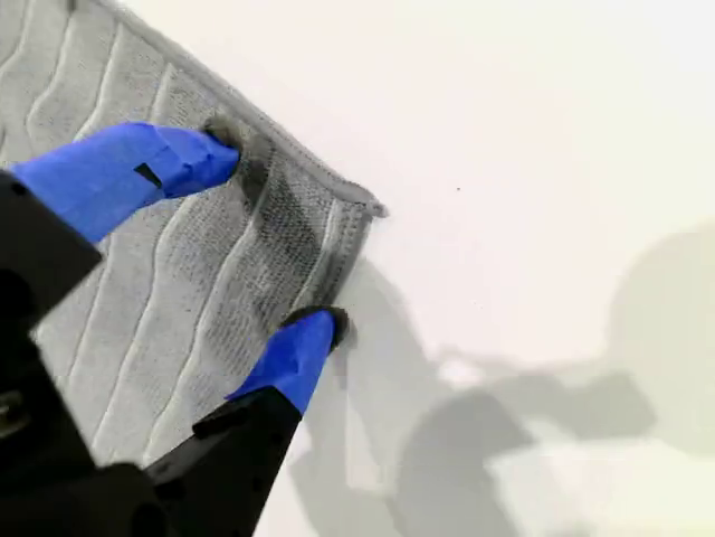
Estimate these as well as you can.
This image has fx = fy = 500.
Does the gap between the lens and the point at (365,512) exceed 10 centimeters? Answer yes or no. yes
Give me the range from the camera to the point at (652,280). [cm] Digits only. 11.2
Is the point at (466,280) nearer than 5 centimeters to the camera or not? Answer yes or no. no
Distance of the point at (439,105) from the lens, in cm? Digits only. 13.0
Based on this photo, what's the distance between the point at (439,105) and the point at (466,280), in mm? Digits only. 46
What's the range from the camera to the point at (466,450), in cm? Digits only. 14.0
